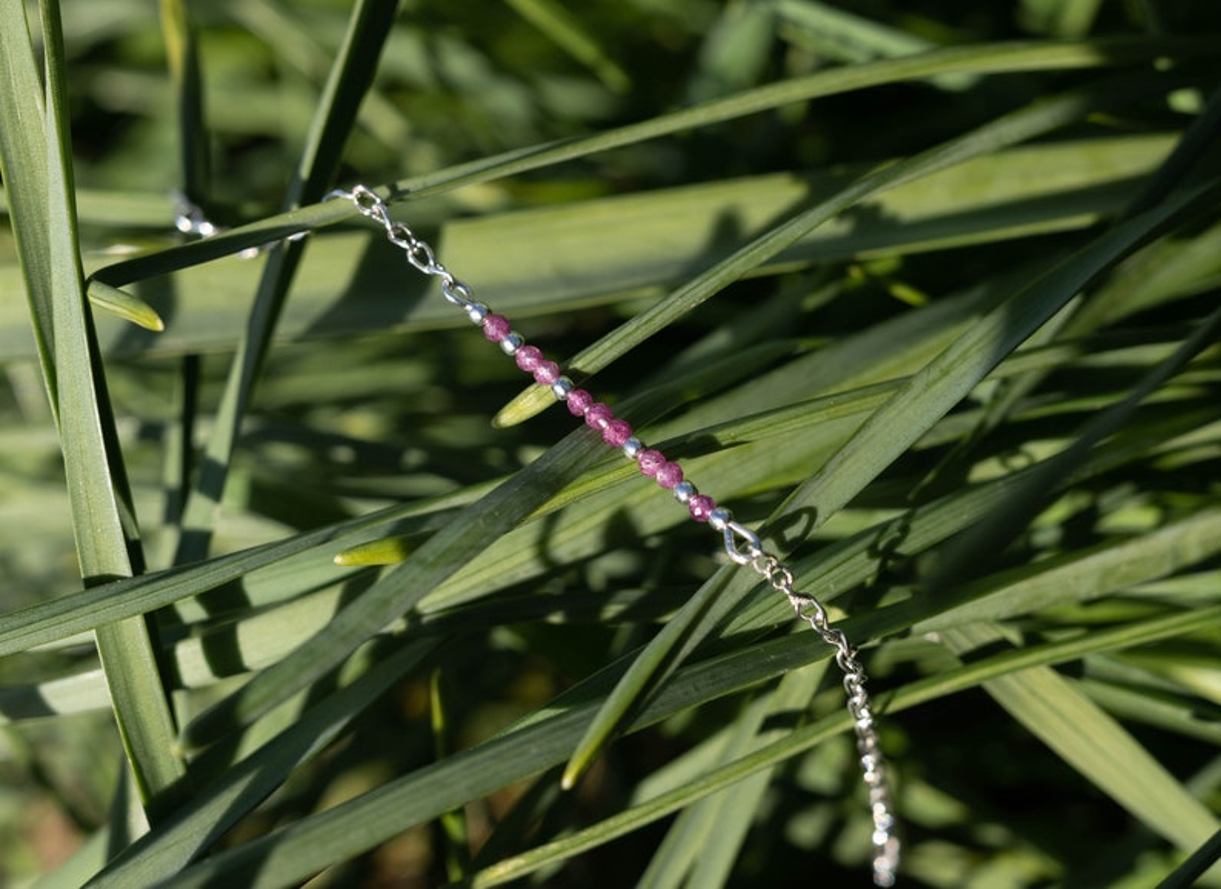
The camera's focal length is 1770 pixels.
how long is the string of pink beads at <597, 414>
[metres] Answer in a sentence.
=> The real-world length of the string of pink beads at <597, 414> comes to approximately 0.03 m.
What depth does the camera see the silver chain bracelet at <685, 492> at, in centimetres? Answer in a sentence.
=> The distance from the camera to the silver chain bracelet at <685, 492> is 17 cm.
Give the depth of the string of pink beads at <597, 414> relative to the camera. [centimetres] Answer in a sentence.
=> Seen from the camera, the string of pink beads at <597, 414> lies at a depth of 16 cm.
